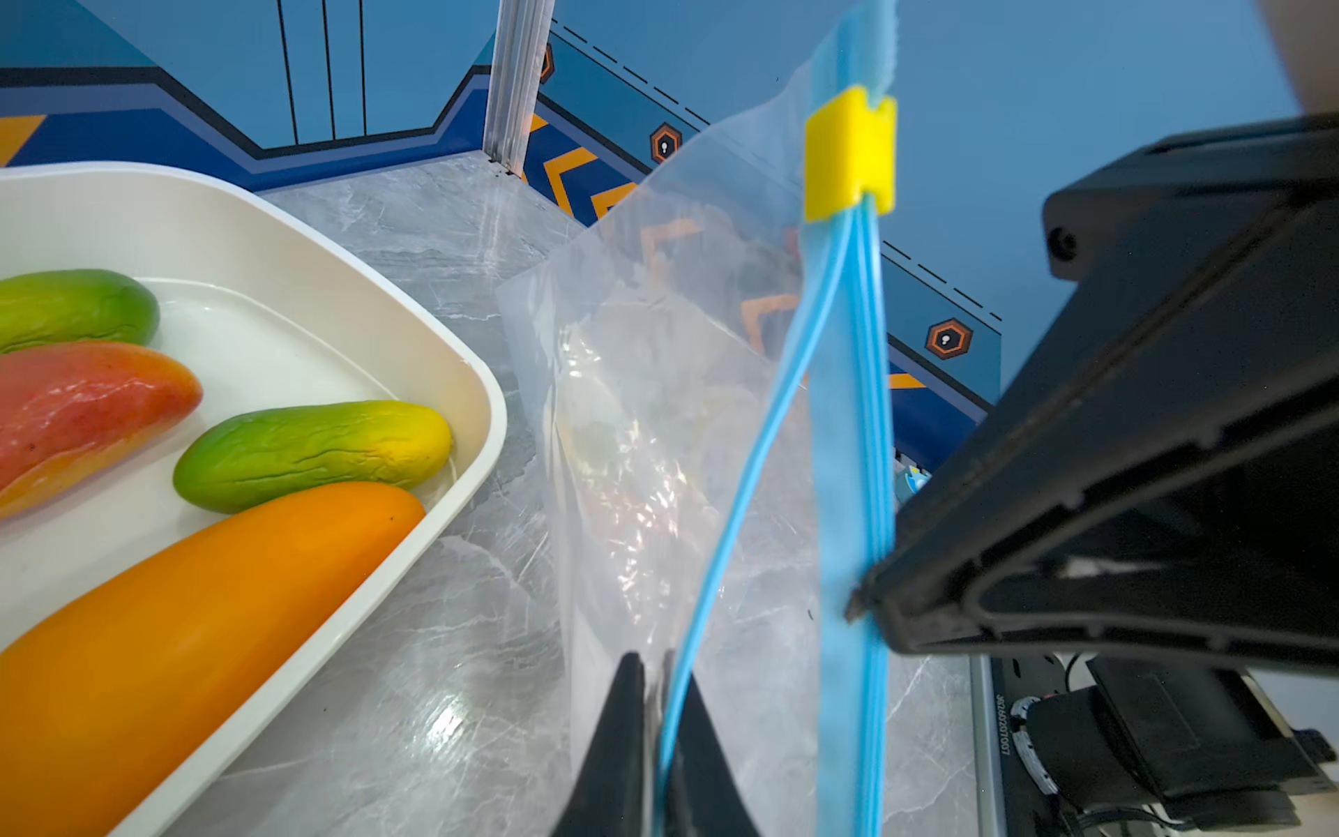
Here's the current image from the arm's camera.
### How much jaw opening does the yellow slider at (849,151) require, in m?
0.013 m.

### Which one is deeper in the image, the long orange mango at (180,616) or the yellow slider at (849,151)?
The long orange mango.

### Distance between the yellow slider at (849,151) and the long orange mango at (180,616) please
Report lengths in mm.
250 mm.

